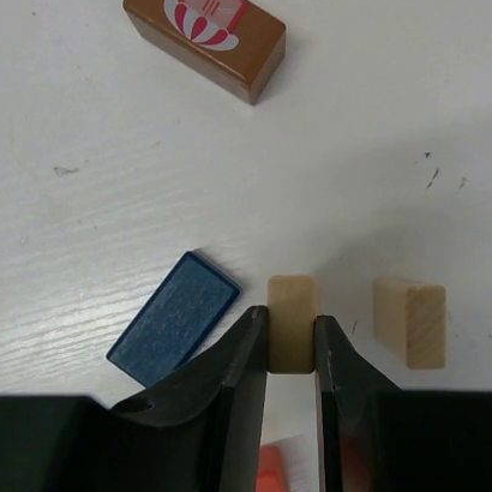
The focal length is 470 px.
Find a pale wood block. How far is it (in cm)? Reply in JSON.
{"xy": [409, 310], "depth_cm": 16.6}
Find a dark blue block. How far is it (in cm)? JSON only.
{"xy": [185, 307], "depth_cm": 20.6}
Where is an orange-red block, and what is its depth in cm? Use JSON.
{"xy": [270, 469], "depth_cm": 5.1}
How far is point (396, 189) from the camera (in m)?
0.22
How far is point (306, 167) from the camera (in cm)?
22.1
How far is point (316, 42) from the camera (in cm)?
22.0
